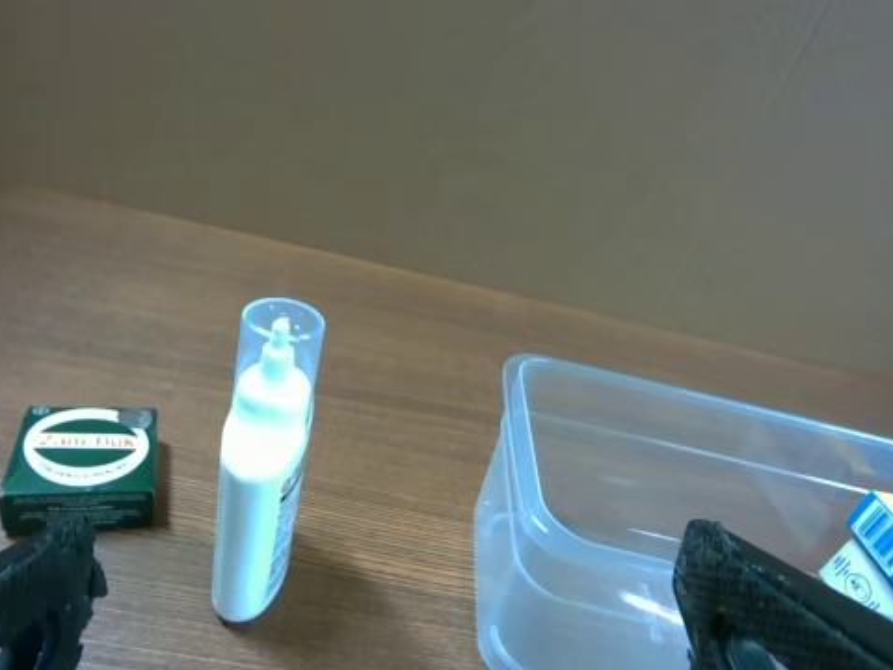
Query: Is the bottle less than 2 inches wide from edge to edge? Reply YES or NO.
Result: YES
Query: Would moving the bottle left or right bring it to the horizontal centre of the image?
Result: right
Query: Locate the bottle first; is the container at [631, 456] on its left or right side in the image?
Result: right
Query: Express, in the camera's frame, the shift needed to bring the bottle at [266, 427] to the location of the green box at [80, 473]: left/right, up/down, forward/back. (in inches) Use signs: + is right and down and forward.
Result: (-3.9, 1.2, 2.5)
